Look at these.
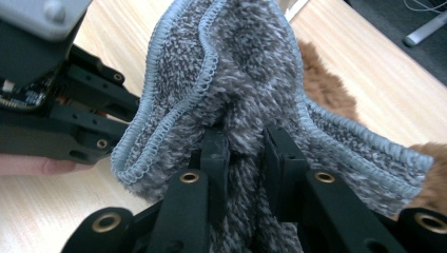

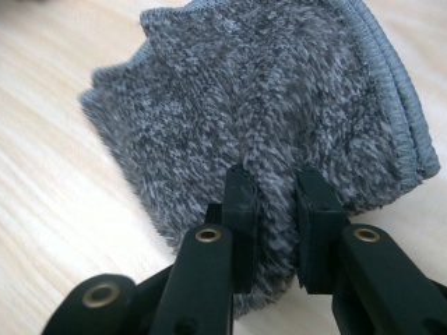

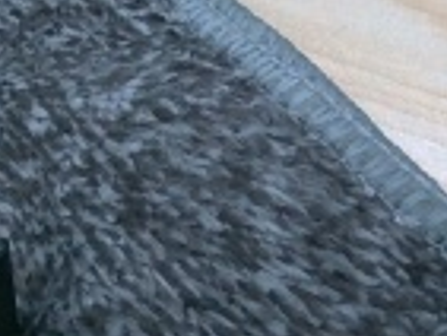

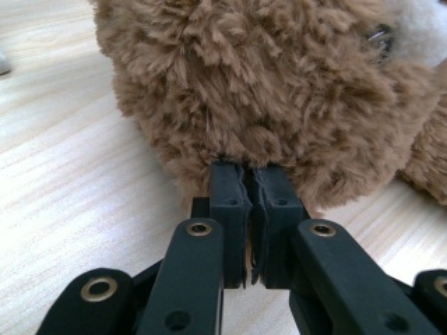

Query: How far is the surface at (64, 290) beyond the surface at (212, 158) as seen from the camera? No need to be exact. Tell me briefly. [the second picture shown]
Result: Looks like 4 cm.
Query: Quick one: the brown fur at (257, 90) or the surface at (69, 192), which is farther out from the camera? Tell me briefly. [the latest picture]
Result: The more distant is the surface at (69, 192).
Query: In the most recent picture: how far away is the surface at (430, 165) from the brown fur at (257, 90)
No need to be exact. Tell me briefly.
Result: approx 12 cm
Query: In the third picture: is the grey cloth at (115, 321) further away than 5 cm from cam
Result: yes
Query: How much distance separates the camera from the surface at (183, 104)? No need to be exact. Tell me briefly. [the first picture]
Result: Close to 9 cm.
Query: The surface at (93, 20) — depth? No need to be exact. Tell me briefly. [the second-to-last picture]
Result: Somewhere near 11 cm.
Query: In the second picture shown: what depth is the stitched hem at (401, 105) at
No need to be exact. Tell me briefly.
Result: I'd say 10 cm.
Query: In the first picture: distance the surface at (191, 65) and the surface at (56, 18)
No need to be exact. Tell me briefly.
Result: Around 6 cm, point to point.
